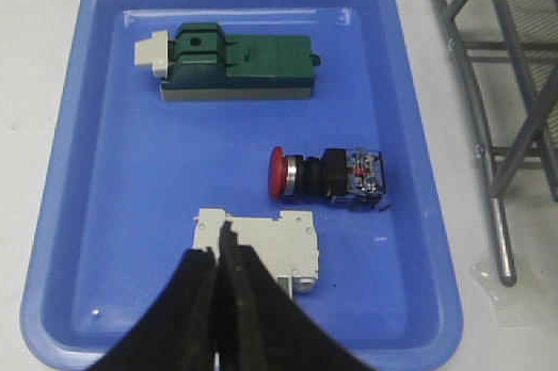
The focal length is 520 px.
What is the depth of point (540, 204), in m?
0.38
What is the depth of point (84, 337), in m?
0.33
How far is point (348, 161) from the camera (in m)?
0.36
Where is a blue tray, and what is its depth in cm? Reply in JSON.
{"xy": [139, 159], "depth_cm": 39.7}
